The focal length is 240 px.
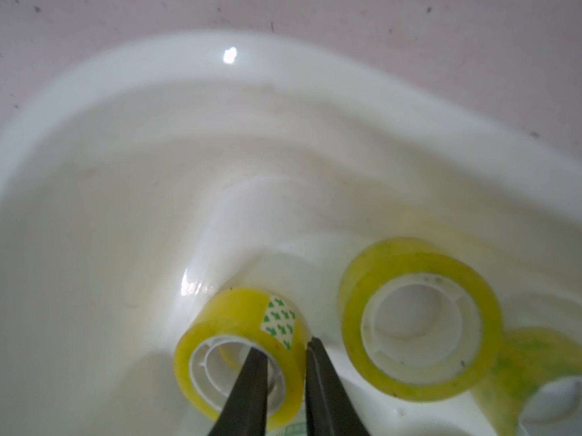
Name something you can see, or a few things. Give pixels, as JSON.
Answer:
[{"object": "white storage box", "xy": [51, 189]}]

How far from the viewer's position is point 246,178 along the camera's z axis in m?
0.10

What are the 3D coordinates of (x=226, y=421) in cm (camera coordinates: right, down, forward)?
(-1.6, 4.7, 6.0)

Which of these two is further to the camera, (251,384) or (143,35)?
(143,35)

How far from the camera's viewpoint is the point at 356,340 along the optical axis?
0.08 meters

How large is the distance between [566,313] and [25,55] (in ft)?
0.79

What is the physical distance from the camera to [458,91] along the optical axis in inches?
3.38

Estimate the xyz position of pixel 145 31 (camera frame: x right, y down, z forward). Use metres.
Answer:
(-0.059, -0.071, 0.097)

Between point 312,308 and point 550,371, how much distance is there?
7.7 cm

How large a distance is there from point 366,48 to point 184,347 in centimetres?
12.0

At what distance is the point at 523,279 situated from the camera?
9.2 centimetres

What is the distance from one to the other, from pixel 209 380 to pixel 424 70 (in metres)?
0.13

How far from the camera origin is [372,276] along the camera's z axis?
81mm

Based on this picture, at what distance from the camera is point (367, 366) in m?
0.08

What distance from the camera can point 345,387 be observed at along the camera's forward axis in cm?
10.7

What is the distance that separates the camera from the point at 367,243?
0.10 metres
